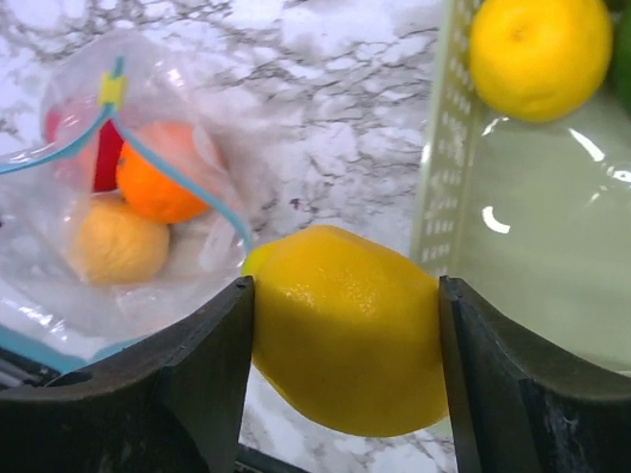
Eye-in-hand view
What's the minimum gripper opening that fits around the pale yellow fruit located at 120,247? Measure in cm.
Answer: 6.6 cm
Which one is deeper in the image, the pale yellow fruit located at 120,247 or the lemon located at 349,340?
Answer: The pale yellow fruit
